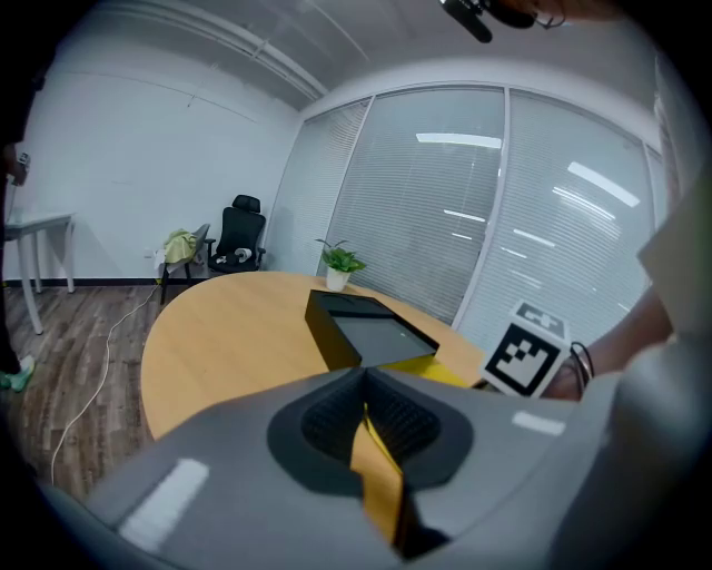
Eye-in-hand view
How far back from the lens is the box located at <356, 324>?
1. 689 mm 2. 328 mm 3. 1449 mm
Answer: 2. 328 mm
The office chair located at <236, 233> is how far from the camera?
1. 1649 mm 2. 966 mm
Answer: 1. 1649 mm
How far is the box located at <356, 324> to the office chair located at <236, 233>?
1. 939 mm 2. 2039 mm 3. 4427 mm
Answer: 2. 2039 mm
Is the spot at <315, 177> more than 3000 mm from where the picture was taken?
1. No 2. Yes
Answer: 1. No
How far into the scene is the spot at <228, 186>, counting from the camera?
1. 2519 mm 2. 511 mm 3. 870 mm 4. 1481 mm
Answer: 4. 1481 mm
